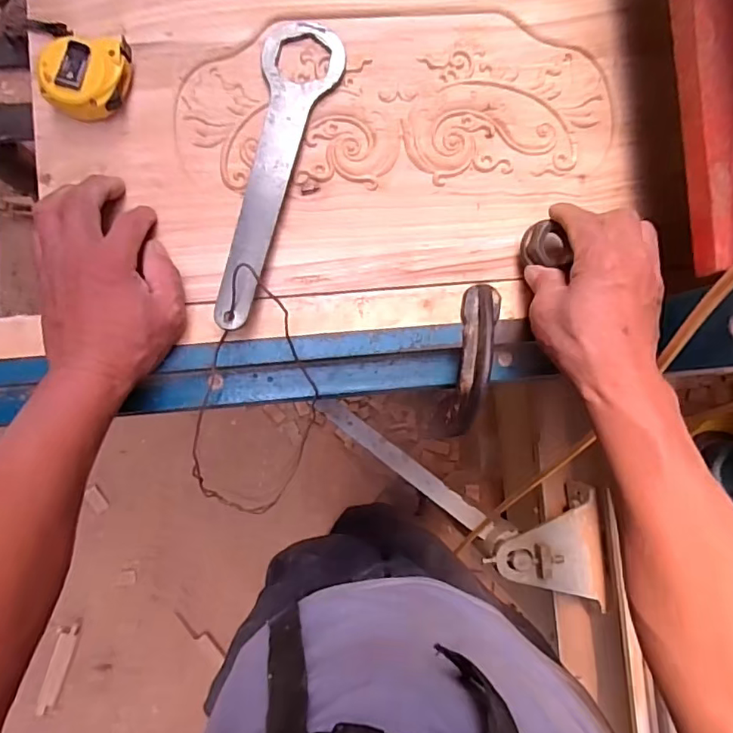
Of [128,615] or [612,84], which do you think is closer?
[612,84]

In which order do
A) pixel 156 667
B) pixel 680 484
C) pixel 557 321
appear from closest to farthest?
1. pixel 680 484
2. pixel 557 321
3. pixel 156 667

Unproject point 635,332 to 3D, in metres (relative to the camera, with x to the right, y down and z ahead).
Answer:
(0.176, -0.022, 0.350)

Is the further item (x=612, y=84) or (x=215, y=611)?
(x=215, y=611)

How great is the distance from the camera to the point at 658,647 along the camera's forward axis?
0.999 ft

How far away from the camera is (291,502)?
4.385 ft

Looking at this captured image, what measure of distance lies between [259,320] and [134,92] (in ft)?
0.691

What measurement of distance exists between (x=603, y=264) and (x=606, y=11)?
26.1 cm

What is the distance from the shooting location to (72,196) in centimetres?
38.4

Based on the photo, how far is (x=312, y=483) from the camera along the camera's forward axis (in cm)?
134.1

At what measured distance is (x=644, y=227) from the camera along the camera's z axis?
39.0cm

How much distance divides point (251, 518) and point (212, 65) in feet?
3.533

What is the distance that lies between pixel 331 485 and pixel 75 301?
1028 mm

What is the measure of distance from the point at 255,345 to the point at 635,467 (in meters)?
0.288

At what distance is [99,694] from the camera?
1.242m

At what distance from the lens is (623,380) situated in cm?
34.0

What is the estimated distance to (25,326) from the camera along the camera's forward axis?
0.424m

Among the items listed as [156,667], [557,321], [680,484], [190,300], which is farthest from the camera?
[156,667]

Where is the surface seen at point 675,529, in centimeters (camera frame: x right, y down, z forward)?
(17.9, 9.5, 30.8)

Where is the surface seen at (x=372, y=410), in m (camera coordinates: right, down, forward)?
(0.014, 0.110, 1.307)

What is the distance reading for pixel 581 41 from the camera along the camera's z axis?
464 millimetres

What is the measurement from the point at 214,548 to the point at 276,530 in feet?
0.498

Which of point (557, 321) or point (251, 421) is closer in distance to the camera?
point (557, 321)
